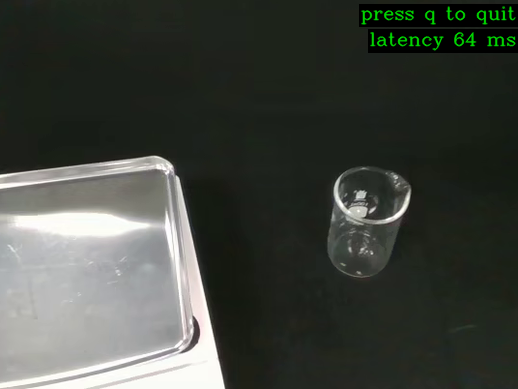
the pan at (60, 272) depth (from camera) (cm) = 38.7
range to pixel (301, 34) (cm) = 67.2
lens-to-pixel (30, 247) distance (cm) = 39.9
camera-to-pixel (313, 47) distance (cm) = 65.6
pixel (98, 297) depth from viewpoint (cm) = 37.5
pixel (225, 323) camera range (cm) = 44.0
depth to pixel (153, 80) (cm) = 61.7
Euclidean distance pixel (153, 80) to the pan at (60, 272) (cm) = 28.7
